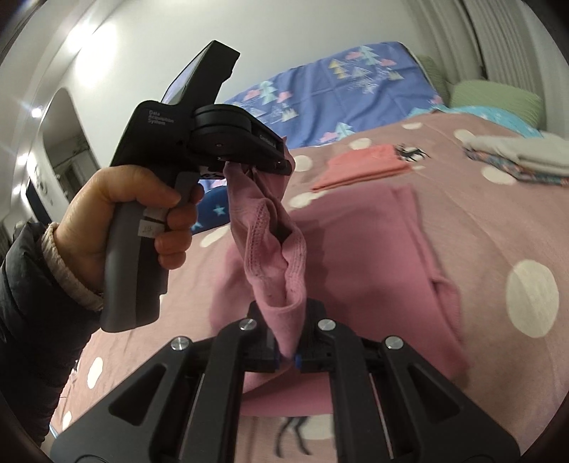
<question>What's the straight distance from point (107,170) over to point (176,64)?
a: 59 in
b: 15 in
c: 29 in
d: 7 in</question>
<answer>a: 59 in</answer>
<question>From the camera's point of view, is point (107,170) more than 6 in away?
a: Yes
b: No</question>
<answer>b: No</answer>
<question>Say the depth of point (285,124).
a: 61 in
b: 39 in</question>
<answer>b: 39 in</answer>
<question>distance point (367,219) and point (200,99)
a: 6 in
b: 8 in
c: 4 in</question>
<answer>b: 8 in</answer>
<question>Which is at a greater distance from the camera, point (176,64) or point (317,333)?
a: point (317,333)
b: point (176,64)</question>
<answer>b: point (176,64)</answer>
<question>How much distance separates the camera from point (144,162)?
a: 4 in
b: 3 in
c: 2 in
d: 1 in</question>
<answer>a: 4 in</answer>
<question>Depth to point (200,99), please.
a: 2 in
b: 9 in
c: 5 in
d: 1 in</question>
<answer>c: 5 in</answer>
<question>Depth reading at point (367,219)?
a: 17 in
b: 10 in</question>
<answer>b: 10 in</answer>
